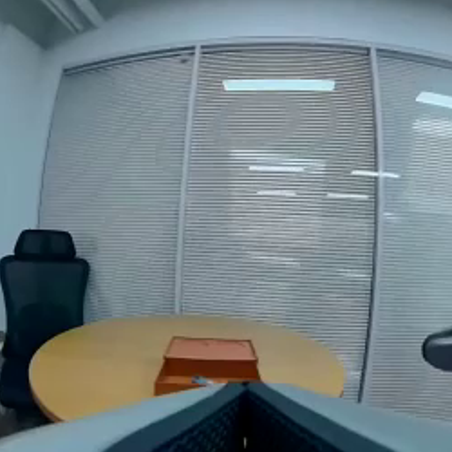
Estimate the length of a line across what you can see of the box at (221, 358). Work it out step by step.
Physical size ≈ 25.1 cm
Endpoints: (161, 366), (255, 355)
Size in the image = √((255 - 161)² + (366 - 355)²) = 95 px
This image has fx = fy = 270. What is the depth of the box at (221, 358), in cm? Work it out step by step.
Depth = focal length · physical size / size in the image = 270 · 25.1 / 95 = 71.3 cm
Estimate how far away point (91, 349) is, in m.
0.79
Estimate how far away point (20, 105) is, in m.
1.51
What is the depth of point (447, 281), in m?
1.39
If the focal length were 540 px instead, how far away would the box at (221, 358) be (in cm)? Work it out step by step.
Depth = focal length · physical size / size in the image = 540 · 25.1 / 95 = 142.7 cm
